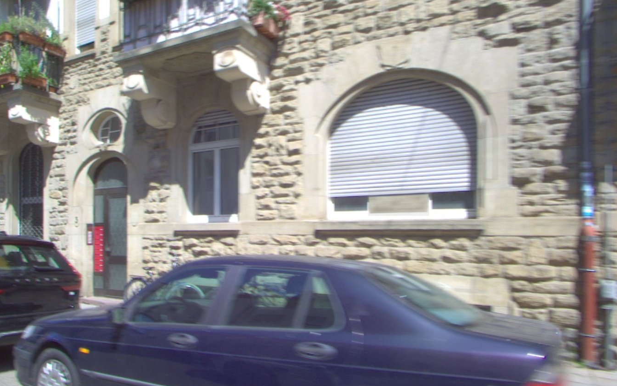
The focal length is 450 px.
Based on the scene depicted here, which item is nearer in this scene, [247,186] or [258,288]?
[258,288]

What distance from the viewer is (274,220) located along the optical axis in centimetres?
751

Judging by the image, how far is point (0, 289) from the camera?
525 centimetres

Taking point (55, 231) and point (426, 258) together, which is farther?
point (55, 231)

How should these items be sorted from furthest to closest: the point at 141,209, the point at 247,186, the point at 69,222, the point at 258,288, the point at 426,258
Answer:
1. the point at 69,222
2. the point at 141,209
3. the point at 247,186
4. the point at 426,258
5. the point at 258,288

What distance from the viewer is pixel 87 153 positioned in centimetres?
961

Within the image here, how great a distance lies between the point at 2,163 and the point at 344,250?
31.0ft

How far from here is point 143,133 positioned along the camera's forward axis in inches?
352

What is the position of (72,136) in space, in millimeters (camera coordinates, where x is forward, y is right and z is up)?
(9864, -5349, 1250)

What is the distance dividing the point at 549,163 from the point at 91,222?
28.5 ft

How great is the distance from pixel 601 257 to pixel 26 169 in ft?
39.5

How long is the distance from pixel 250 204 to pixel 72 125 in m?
5.13

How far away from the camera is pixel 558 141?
598 centimetres

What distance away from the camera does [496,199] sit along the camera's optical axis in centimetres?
620

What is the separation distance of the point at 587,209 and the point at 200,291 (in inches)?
188

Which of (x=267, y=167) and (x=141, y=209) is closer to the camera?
(x=267, y=167)

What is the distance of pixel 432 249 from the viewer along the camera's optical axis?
6428mm

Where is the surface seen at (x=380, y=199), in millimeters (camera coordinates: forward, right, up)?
(7120, 1088, -110)

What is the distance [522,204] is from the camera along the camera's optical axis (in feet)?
20.0

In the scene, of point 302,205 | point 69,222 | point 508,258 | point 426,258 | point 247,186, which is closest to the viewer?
point 508,258

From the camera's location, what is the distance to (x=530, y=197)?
6058 millimetres

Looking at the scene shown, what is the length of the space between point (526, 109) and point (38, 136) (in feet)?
31.1

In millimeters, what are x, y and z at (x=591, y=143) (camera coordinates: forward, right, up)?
(5769, 3277, 536)
